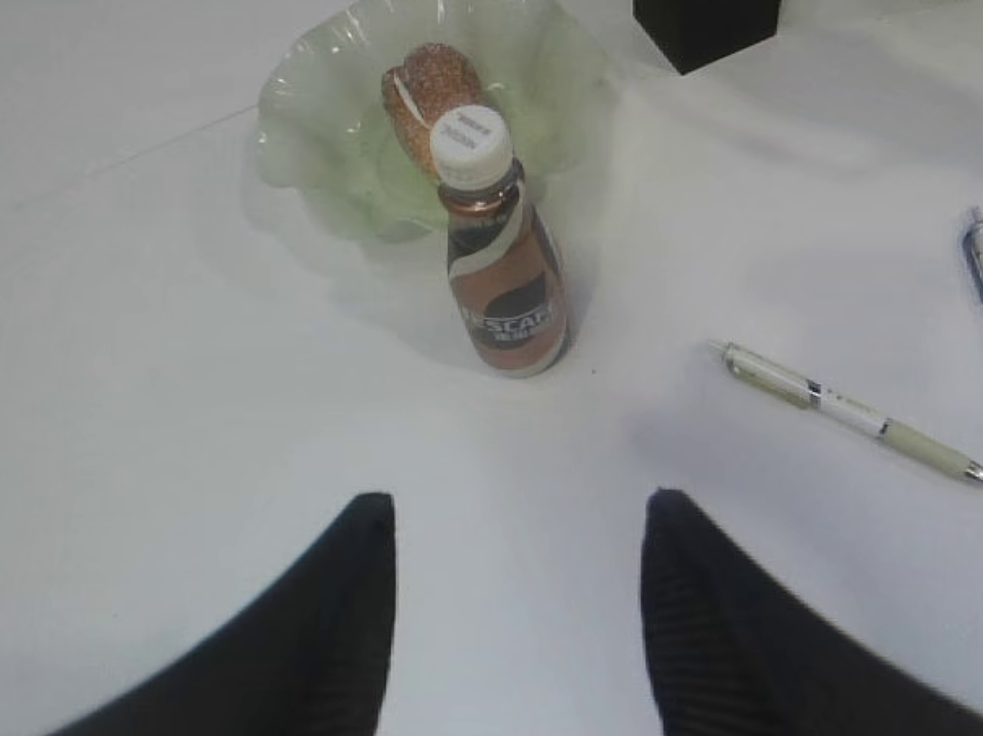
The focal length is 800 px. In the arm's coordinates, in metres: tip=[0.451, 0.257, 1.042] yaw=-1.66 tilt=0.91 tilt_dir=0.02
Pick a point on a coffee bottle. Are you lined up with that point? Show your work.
Coffee bottle: pixel (503, 258)
Where the gripper would land, going straight down: (596, 721)
Error right in the picture ~ -0.027 m
Error up in the picture ~ 0.174 m
Picture right, in the arm's axes = (cos(yaw), sin(yaw)) = (cos(-1.66), sin(-1.66)) = (-0.089, -0.996)
Picture up, in the arm's axes = (-sin(yaw), cos(yaw)) = (0.996, -0.089)
Move = error right * picture right + error up * picture up = -0.027 * (-0.089, -0.996) + 0.174 * (0.996, -0.089) = (0.176, 0.011) m
Goal = tip + move = (0.451, 0.257) + (0.176, 0.011) = (0.627, 0.268) m
Length of the move = sqrt(0.176**2 + 0.011**2) = 0.176 m
Lined up (within 0.02 m)? 0.176 >= 0.02, so no
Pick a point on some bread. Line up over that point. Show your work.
Bread: pixel (433, 81)
Where the gripper would land, going straight down: (596, 721)
Error right in the picture ~ -0.074 m
Error up in the picture ~ 0.337 m
Picture right, in the arm's axes = (cos(yaw), sin(yaw)) = (cos(-1.66), sin(-1.66)) = (-0.089, -0.996)
Picture up, in the arm's axes = (-sin(yaw), cos(yaw)) = (0.996, -0.089)
Move = error right * picture right + error up * picture up = -0.074 * (-0.089, -0.996) + 0.337 * (0.996, -0.089) = (0.342, 0.044) m
Goal = tip + move = (0.451, 0.257) + (0.342, 0.044) = (0.793, 0.301) m
Length of the move = sqrt(0.342**2 + 0.044**2) = 0.345 m
Lined up already (within 0.02 m)? 0.345 >= 0.02, so no
